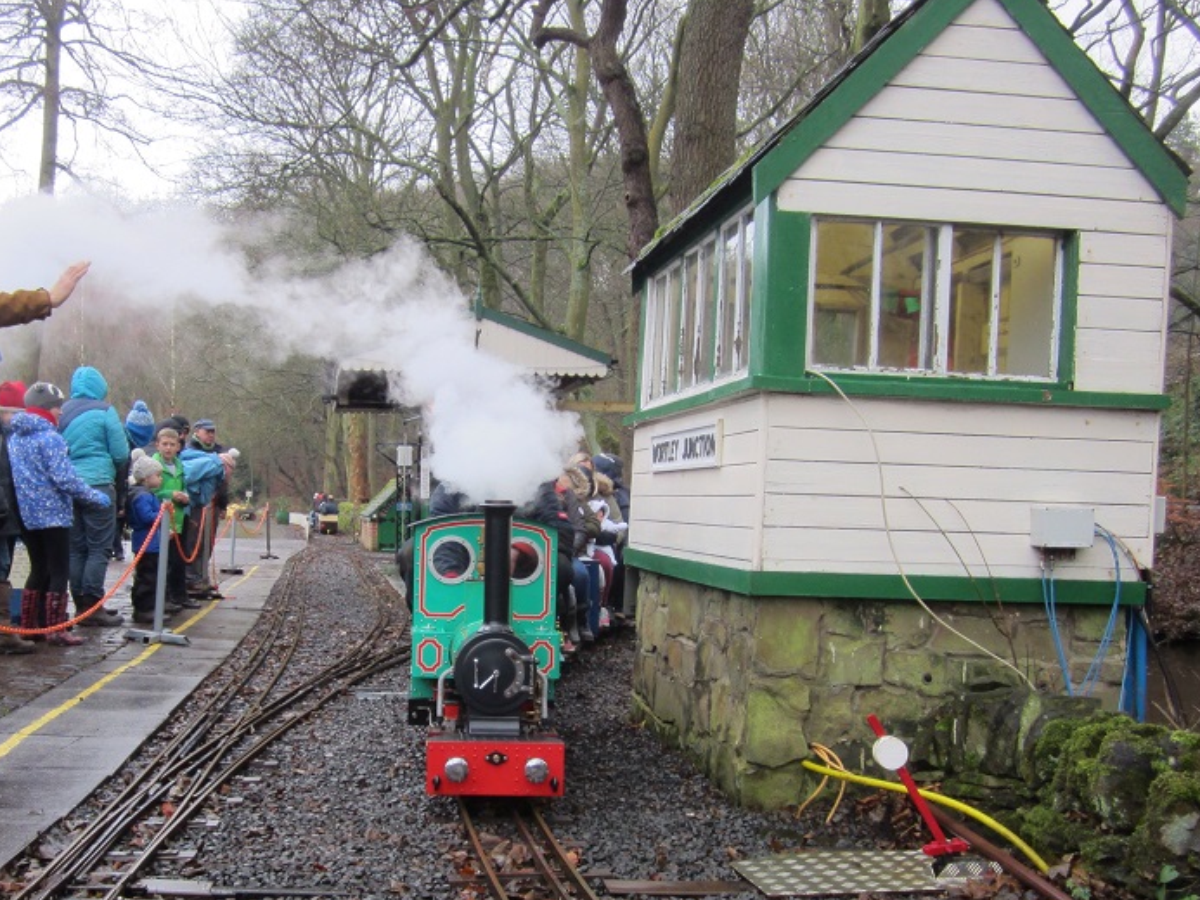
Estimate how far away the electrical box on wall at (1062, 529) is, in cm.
566.8
